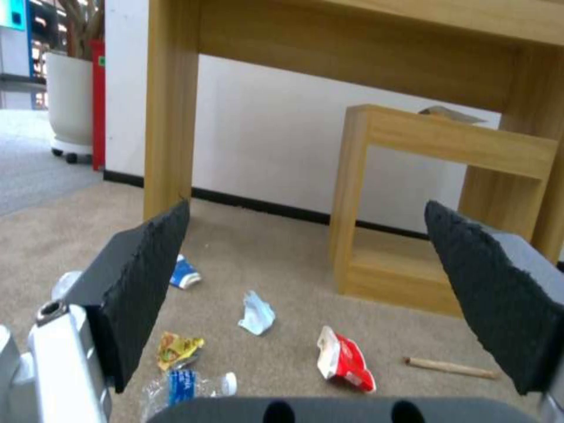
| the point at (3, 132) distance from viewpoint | 215.4 centimetres |
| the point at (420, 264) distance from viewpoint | 104.0 centimetres |
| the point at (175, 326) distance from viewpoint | 69.9 centimetres |
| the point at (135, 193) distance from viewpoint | 147.7 centimetres |
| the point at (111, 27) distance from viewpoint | 145.4 centimetres |
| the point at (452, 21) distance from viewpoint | 83.0 centimetres |
